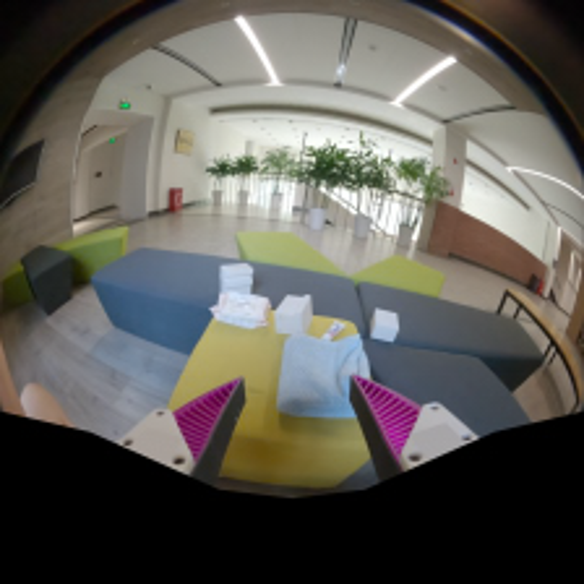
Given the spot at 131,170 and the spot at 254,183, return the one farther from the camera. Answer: When the spot at 131,170 and the spot at 254,183 are compared by camera distance, the farther is the spot at 254,183.
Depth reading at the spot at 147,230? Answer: In camera coordinates, the spot at 147,230 has a depth of 3.28m.
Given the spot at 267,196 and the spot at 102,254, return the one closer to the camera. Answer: Comparing how far the spot at 267,196 and the spot at 102,254 are from the camera, the nearer is the spot at 102,254.
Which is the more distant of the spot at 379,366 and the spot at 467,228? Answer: As for the spot at 379,366 and the spot at 467,228, the farther away is the spot at 467,228.
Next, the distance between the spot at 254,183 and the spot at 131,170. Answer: Going straight from the spot at 254,183 to the spot at 131,170 covers 3.63m.
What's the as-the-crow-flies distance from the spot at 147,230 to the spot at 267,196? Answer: The distance from the spot at 147,230 to the spot at 267,196 is 3.96m.
